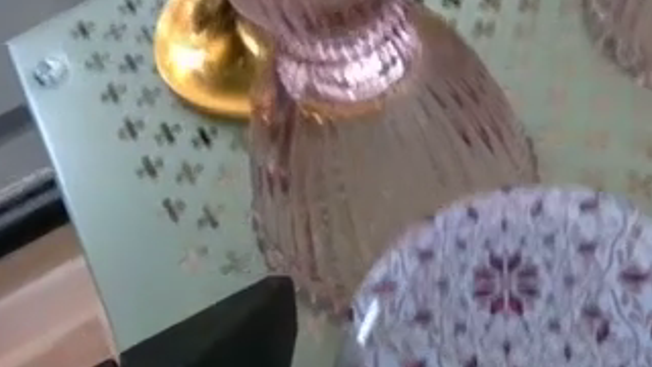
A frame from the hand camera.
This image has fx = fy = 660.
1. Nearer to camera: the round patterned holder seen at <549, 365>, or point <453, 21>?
the round patterned holder seen at <549, 365>
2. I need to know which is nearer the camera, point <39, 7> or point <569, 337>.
point <569, 337>
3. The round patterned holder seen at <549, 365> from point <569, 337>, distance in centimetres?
0.5 centimetres
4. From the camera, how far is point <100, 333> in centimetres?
32.3 centimetres
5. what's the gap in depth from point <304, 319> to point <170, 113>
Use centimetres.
4.3 centimetres
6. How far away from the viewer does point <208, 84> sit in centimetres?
18.8 centimetres
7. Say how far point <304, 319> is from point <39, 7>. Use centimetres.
184.2 centimetres
